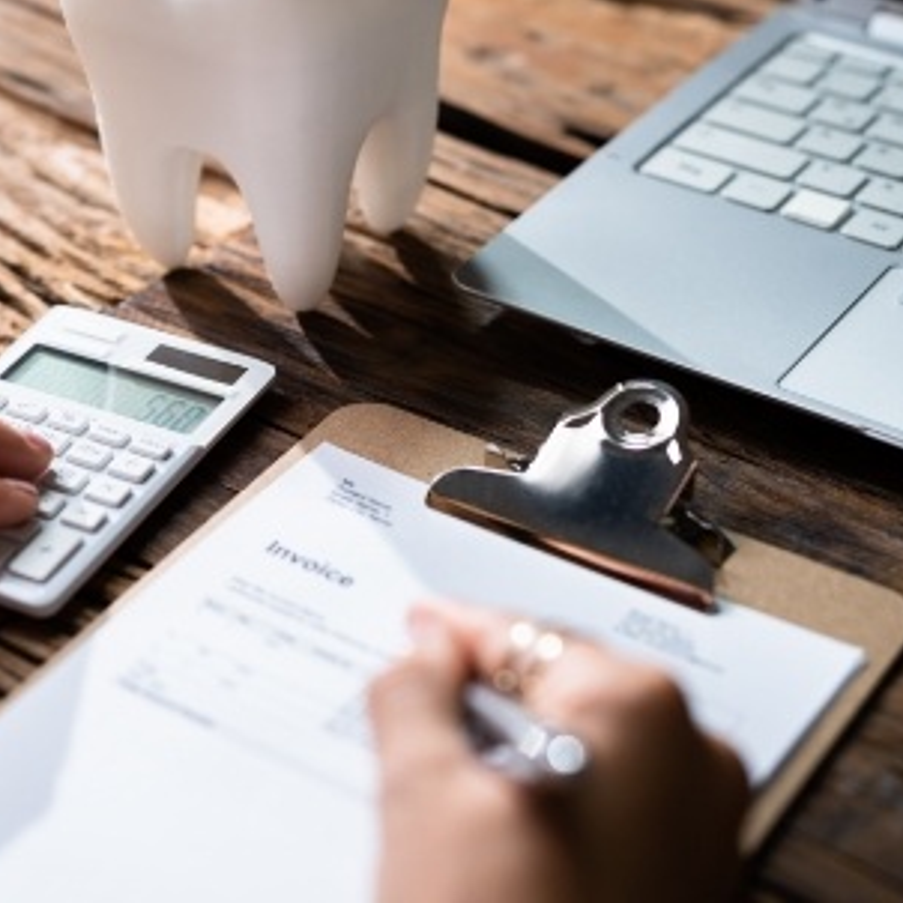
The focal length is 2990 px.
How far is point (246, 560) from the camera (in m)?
0.950
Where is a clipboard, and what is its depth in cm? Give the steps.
Location: (737, 584)
Endpoints: (324, 423), (880, 680)
Span in the image = sqrt((880 - 324)^2 + (680 - 423)^2) = 613 px
Actual span ≈ 19.4 cm
Distance = focal length * actual span / span in the image = 2990 * 19.4 / 613 = 94.6 cm
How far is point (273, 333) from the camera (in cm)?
108.0
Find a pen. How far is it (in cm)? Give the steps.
Location: (518, 740)
Endpoints: (464, 701), (575, 775)
Span in the image = sqrt((575 - 464)^2 + (775 - 701)^2) = 133 px
Actual span ≈ 3.8 cm
Distance = focal length * actual span / span in the image = 2990 * 3.8 / 133 = 85.4 cm
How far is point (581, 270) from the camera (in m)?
1.088
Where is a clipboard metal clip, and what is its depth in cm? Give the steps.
Location: (605, 494)
Endpoints: (444, 473), (731, 542)
Span in the image = sqrt((731 - 444)^2 + (542 - 473)^2) = 295 px
Actual span ≈ 9.5 cm
Distance = focal length * actual span / span in the image = 2990 * 9.5 / 295 = 96.3 cm
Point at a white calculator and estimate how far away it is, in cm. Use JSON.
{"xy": [97, 450], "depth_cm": 99.4}
